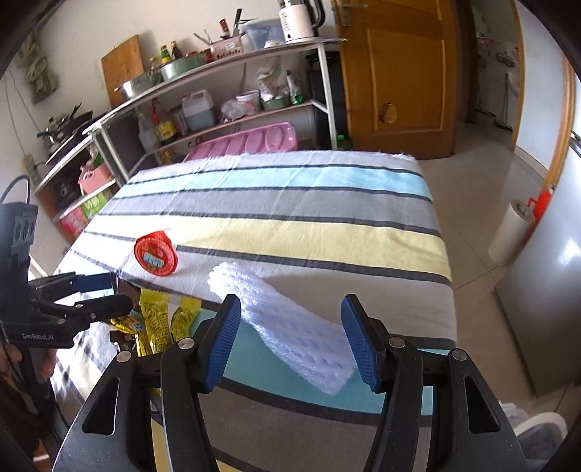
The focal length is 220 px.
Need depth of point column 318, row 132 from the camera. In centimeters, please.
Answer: It's about 118.4 cm away.
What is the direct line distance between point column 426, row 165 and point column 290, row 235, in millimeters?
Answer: About 1313 mm, straight-line.
